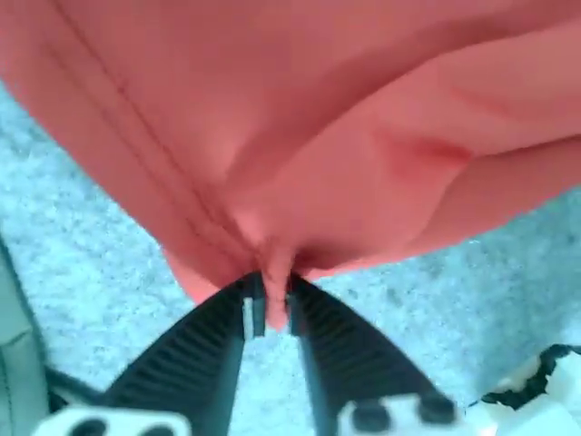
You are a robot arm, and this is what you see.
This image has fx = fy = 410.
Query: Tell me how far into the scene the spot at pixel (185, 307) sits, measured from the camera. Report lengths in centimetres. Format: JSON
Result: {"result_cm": 15.4}
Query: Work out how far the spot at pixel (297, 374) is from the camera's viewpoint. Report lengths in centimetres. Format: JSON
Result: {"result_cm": 18.9}
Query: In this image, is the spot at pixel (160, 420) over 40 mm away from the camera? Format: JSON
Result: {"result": true}
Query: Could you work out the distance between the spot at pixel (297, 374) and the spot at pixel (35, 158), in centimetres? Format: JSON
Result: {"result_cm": 13.7}
